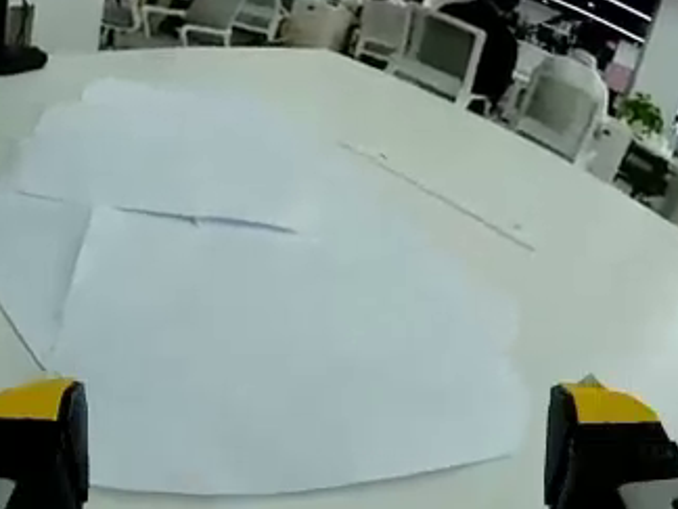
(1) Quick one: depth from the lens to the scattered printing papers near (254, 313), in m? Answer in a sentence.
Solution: The distance between the lens and the scattered printing papers near (254, 313) is 0.279 m.
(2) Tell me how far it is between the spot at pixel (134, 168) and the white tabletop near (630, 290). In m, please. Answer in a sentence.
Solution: As the crow flies, the spot at pixel (134, 168) to the white tabletop near (630, 290) is 0.585 m.
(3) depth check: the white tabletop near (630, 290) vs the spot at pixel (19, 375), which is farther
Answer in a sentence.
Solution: Measured from the camera, the farther of the white tabletop near (630, 290) and the spot at pixel (19, 375) is the white tabletop near (630, 290).
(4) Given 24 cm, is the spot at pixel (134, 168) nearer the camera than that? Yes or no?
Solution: no
